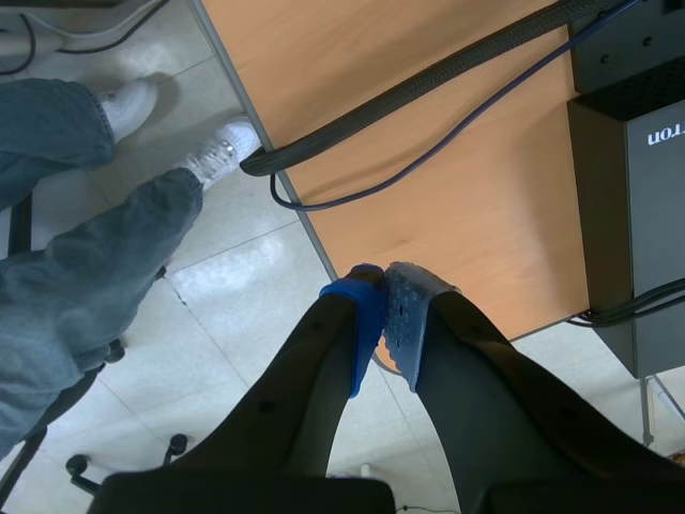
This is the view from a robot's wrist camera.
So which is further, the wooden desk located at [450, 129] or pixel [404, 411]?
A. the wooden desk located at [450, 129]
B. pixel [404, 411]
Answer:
B. pixel [404, 411]
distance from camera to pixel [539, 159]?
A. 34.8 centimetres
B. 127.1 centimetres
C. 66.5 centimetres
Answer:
A. 34.8 centimetres
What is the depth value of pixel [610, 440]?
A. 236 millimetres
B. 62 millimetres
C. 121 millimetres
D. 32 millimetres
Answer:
B. 62 millimetres
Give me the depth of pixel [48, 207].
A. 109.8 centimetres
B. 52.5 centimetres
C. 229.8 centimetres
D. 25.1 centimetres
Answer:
A. 109.8 centimetres
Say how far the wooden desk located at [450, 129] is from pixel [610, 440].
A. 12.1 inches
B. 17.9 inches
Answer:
A. 12.1 inches
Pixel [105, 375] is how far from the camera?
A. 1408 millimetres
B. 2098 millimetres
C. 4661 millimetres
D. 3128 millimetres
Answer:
A. 1408 millimetres
